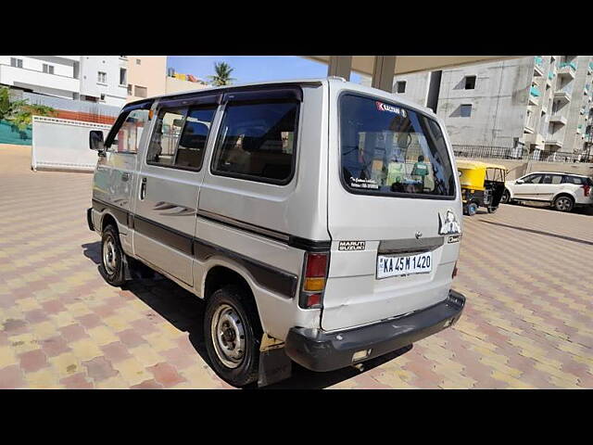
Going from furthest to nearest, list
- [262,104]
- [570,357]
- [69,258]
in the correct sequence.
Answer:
[69,258] > [570,357] > [262,104]

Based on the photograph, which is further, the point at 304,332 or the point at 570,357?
the point at 570,357

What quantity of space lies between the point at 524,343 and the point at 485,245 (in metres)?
5.14

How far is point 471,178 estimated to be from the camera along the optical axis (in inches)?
529

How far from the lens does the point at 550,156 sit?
38.3 m

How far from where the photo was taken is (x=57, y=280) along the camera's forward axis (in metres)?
4.52

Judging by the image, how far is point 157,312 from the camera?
3908 millimetres

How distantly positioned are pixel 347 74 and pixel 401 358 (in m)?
7.71

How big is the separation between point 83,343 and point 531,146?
44.1 metres

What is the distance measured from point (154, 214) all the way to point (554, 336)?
4.18 m

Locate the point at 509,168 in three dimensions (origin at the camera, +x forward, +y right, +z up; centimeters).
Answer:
(2619, 1390, 354)

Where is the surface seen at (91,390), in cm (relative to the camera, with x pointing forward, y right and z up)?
(263, -135, -111)

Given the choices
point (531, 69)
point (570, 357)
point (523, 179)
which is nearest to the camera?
point (570, 357)

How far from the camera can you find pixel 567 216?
636 inches

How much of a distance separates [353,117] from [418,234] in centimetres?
88

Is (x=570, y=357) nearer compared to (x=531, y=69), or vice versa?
(x=570, y=357)

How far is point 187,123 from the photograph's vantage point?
3.33 meters

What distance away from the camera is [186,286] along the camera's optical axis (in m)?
3.21

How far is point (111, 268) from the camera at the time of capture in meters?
4.49

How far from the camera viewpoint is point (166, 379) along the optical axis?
9.24 ft

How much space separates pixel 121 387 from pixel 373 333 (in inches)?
67.6

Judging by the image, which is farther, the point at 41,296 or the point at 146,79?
the point at 146,79

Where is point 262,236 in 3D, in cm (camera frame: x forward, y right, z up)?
(242, -20, -9)
